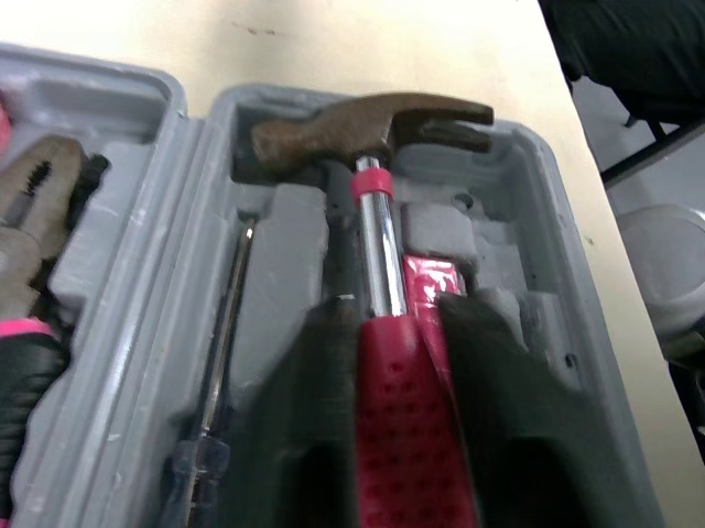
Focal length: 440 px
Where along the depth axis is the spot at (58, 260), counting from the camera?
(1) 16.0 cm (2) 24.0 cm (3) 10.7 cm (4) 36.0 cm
3

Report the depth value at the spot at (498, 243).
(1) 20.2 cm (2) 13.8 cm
2

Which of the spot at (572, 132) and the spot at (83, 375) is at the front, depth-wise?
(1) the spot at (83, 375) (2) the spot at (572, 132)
1

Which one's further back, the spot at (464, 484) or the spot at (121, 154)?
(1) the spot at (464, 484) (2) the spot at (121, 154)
2

